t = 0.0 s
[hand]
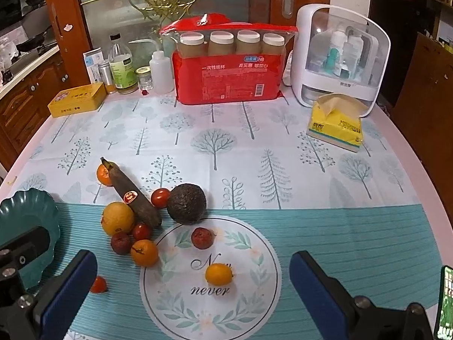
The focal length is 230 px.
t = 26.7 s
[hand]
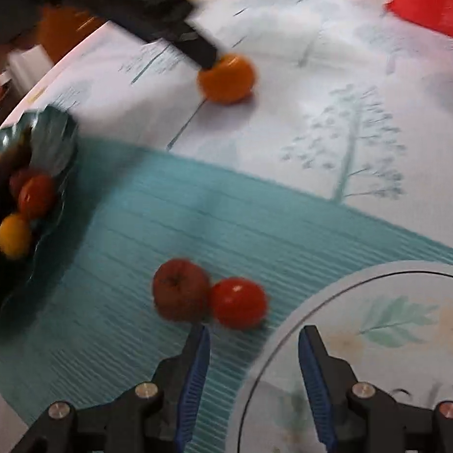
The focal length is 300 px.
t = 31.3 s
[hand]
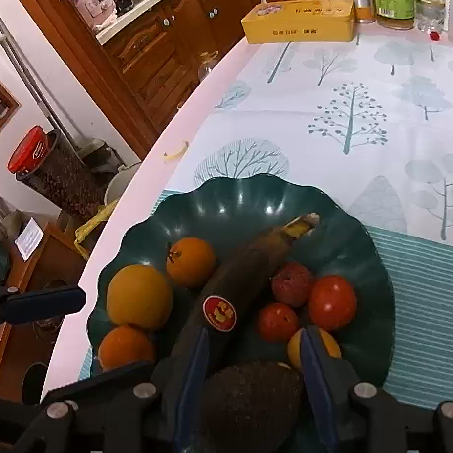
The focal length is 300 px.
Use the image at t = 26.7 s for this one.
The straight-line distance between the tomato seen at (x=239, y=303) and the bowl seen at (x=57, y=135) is 22.9 centimeters.
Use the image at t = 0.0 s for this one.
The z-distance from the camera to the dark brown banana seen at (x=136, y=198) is 36.5 centimeters.
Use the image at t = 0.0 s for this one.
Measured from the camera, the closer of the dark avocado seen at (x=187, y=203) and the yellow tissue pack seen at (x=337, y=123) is the dark avocado.
